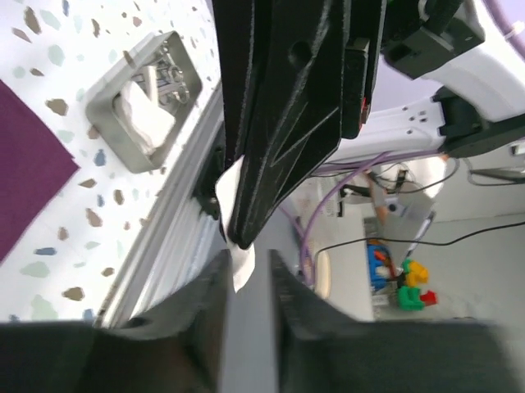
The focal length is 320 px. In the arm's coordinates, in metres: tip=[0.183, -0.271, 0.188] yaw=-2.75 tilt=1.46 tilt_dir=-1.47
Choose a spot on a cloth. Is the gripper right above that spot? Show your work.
Cloth: pixel (37, 165)
Spot straight below the gripper: left of the picture
Offset right in the picture ≈ 0.000 m
Offset up in the picture ≈ 0.083 m
Picture right, in the arm's axes = (cos(yaw), sin(yaw)) = (cos(-2.75), sin(-2.75)) = (-0.924, -0.382)
Picture up, in the arm's axes = (-sin(yaw), cos(yaw)) = (0.382, -0.924)
Move = offset right · picture right + offset up · picture up = 0.000 · (-0.924, -0.382) + 0.083 · (0.382, -0.924) = (0.032, -0.077) m
New position = tip + move = (0.183, -0.271) + (0.032, -0.077) = (0.215, -0.348) m
Distance to move = √(0.032² + (-0.077)²) = 0.083 m
Lined up (within 0.02 m)? 0.083 ≥ 0.02, so no
